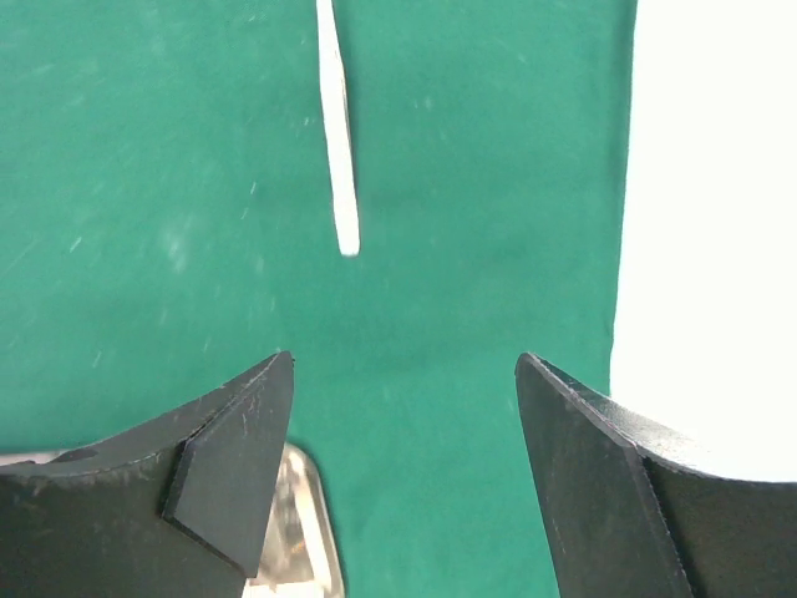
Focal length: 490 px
Would lining up on the slim silver instrument seen at (x=336, y=137) mean heading right? -> no
Along the approach axis only, how far from the fingertips to the slim silver instrument seen at (x=336, y=137)? Answer in a sentence. -> Projected onto the approach axis, the distance from the fingertips to the slim silver instrument seen at (x=336, y=137) comes to 0.122 metres.
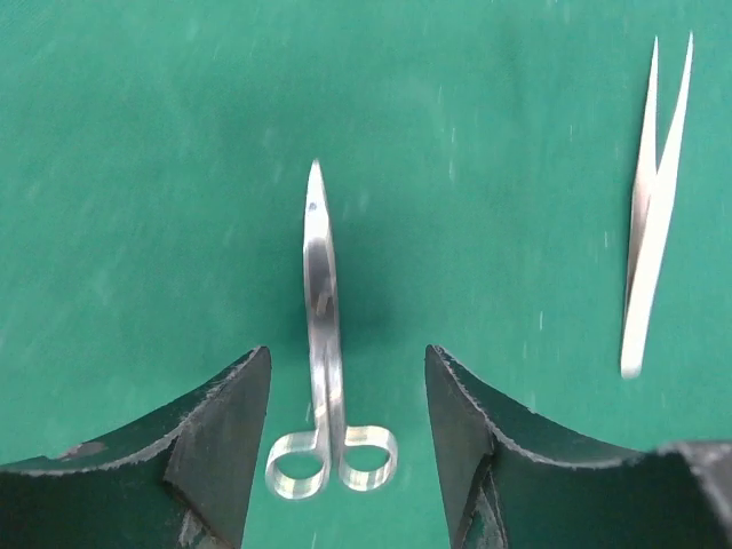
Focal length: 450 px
Would lining up on the scissors seen at (x=324, y=320) mean heading right? -> no
Along the approach axis only, how far from the fingertips to the scissors seen at (x=324, y=320)? Answer in a sentence. -> Projected onto the approach axis, the distance from the fingertips to the scissors seen at (x=324, y=320) comes to 0.021 metres.
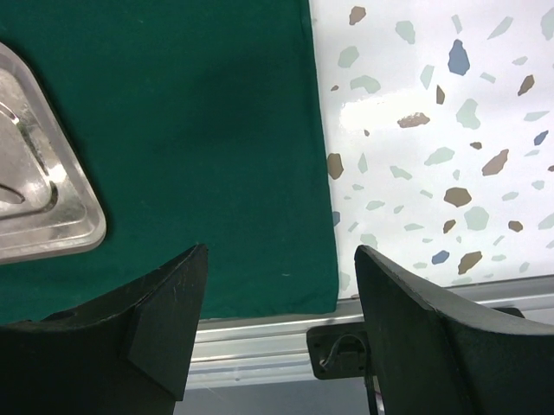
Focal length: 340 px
Would lining up on the aluminium rail seen at (x=251, y=346) mean heading right? -> no
Along the approach axis only, how far from the fingertips to the aluminium rail seen at (x=251, y=346)? Answer in a sentence. -> Projected onto the approach axis, the distance from the fingertips to the aluminium rail seen at (x=251, y=346) comes to 0.036 metres.
